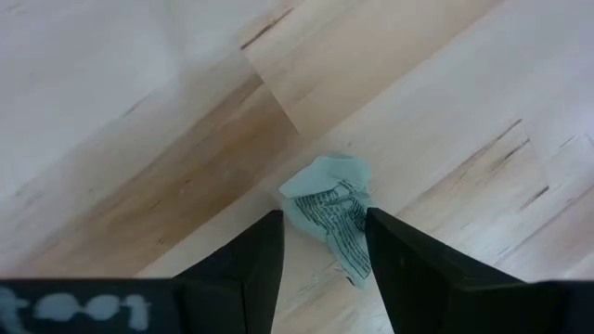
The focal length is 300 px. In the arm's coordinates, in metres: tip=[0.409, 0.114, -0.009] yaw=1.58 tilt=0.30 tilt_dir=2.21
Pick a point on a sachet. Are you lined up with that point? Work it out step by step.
Sachet: at (330, 212)
Going straight down, the gripper lands at: (327, 222)
Offset right in the picture ≈ 0.000 m
Offset up in the picture ≈ 0.005 m
Picture right, in the arm's axes = (cos(yaw), sin(yaw)) = (cos(1.58), sin(1.58)) = (-0.009, 1.000)
Picture up, in the arm's axes = (-sin(yaw), cos(yaw)) = (-1.000, -0.009)
Move = offset right × picture right + offset up × picture up = 0.000 × (-0.009, 1.000) + 0.005 × (-1.000, -0.009) = (-0.005, 0.000) m
New position = tip + move = (0.409, 0.114) + (-0.005, 0.000) = (0.404, 0.114) m
Distance to move = √((-0.005)² + 0.000²) = 0.005 m
Lined up (within 0.02 m)? 0.005 < 0.02, so yes
